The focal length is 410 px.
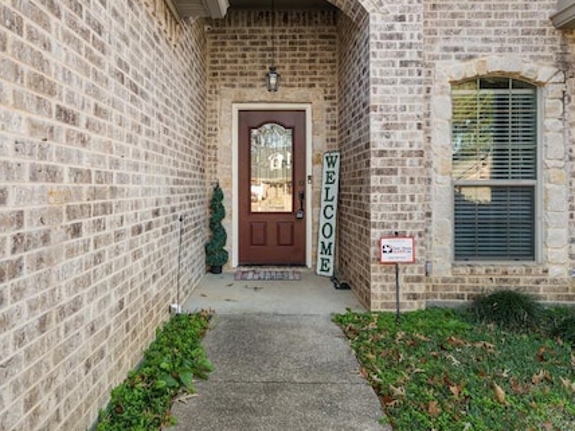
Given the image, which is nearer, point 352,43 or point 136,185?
point 136,185

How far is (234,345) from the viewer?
352 centimetres

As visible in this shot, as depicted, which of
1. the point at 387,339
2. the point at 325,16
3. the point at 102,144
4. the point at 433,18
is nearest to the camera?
the point at 102,144

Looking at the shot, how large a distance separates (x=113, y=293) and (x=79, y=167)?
2.88 feet

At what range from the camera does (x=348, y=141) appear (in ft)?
17.7

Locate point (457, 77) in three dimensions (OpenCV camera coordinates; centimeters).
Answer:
(191, -157, 469)

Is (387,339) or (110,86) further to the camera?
(387,339)

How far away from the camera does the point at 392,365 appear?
324cm

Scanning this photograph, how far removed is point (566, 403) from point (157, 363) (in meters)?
2.70

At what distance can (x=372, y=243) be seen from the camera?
14.6 feet

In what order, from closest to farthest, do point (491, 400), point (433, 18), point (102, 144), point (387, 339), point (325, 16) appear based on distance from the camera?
point (102, 144)
point (491, 400)
point (387, 339)
point (433, 18)
point (325, 16)

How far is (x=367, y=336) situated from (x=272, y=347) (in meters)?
0.87

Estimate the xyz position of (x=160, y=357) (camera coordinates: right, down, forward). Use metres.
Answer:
(-0.96, 1.06, 3.13)

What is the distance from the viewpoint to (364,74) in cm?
452

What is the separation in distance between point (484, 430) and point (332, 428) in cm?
84

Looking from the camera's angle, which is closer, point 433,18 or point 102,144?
point 102,144

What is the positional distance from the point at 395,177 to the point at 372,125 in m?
0.60

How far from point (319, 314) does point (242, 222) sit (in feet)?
7.77

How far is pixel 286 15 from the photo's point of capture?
5.96 meters

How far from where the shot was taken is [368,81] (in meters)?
4.35

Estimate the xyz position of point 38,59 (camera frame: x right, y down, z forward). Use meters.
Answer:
(-1.04, -0.65, 1.63)

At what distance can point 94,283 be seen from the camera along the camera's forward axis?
7.37 ft

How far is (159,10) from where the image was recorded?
335cm
